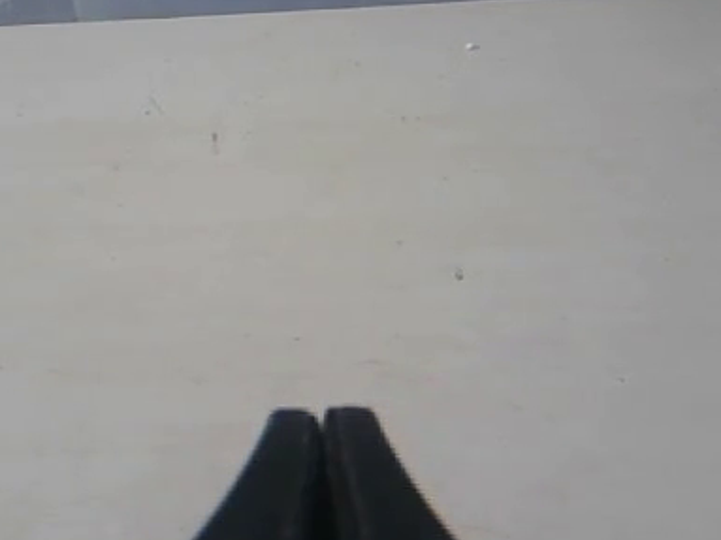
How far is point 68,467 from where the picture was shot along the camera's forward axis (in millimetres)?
343

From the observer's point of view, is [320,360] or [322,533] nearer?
[322,533]

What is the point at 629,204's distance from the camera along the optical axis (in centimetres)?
46.0

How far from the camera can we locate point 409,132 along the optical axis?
0.528 metres

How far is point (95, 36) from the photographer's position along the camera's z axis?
66.0 cm

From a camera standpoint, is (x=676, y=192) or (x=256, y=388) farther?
(x=676, y=192)

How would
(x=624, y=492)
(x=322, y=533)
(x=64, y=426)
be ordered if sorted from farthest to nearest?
(x=64, y=426), (x=624, y=492), (x=322, y=533)

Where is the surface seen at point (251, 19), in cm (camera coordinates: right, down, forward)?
(-8.1, -18.5, 67.5)

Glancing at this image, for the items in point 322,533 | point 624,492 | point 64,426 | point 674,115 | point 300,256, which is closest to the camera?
point 322,533

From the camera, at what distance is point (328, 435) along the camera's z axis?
0.110 m

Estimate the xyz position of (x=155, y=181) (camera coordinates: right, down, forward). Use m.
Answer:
(-0.112, -0.048, 0.499)

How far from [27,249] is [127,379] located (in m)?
0.116

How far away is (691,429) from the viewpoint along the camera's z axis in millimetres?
345

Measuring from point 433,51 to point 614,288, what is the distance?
0.861ft

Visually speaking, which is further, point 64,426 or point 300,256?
point 300,256

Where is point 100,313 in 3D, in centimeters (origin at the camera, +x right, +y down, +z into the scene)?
(-11.6, 1.9, 41.1)

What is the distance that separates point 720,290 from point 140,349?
24.8cm

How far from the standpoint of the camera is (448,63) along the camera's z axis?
59.7 centimetres

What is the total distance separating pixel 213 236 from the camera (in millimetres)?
455

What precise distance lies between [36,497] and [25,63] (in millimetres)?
390

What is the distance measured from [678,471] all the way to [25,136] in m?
0.406

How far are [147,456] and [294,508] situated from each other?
268 mm

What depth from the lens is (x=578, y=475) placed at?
331 millimetres
